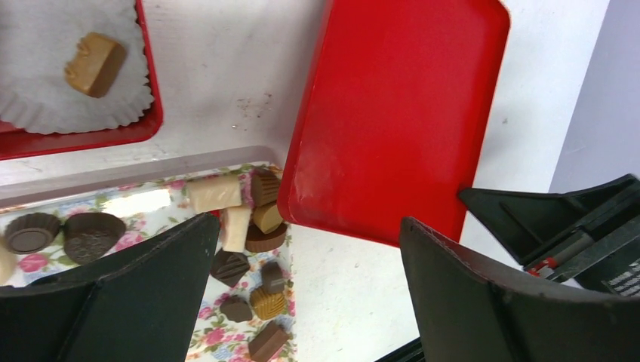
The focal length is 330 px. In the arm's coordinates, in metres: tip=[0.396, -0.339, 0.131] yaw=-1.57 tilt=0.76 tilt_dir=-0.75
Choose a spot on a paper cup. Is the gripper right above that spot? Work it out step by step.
Paper cup: pixel (49, 94)
Going straight down, the gripper lands at: (231, 163)
Offset right in the picture ≈ -0.093 m
Offset up in the picture ≈ 0.053 m
Picture right, in the arm's axes = (cos(yaw), sin(yaw)) = (cos(-1.57), sin(-1.57)) = (0.001, -1.000)
Picture up, in the arm's axes = (-sin(yaw), cos(yaw)) = (1.000, 0.001)
Move = offset right * picture right + offset up * picture up = -0.093 * (0.001, -1.000) + 0.053 * (1.000, 0.001) = (0.053, 0.093) m
New position = tip + move = (0.396, -0.339) + (0.053, 0.093) = (0.449, -0.246) m
Length of the move = sqrt(0.053^2 + 0.093^2) = 0.107 m
Lined up (within 0.02 m)? 0.107 >= 0.02, so no
